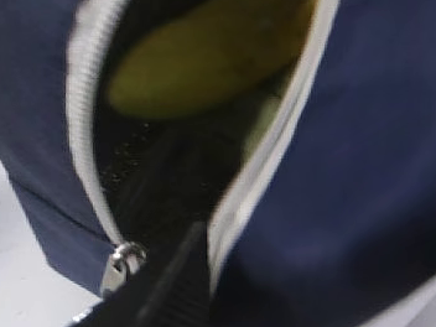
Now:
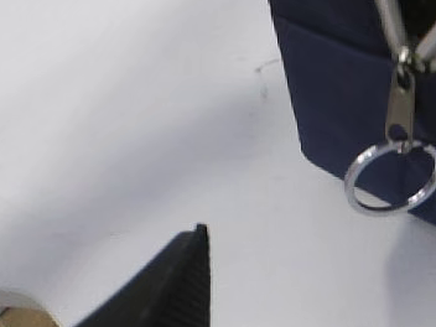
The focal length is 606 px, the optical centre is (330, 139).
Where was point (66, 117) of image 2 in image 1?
out of view
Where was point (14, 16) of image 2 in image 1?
out of view
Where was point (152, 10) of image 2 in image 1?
out of view
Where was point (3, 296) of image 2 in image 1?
out of view
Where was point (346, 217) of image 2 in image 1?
hidden
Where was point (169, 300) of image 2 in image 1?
on the gripper
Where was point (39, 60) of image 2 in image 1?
out of view
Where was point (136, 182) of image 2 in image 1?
out of view
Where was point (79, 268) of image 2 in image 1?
out of view
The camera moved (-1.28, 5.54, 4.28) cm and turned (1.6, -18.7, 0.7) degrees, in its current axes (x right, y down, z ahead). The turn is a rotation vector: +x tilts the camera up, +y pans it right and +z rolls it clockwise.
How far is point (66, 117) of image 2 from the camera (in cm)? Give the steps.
In image 1: out of view, so can't triangulate
Depth by eye: about 33.3 cm
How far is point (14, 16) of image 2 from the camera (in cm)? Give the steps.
In image 1: out of view, so can't triangulate
Depth by eye: about 43.4 cm
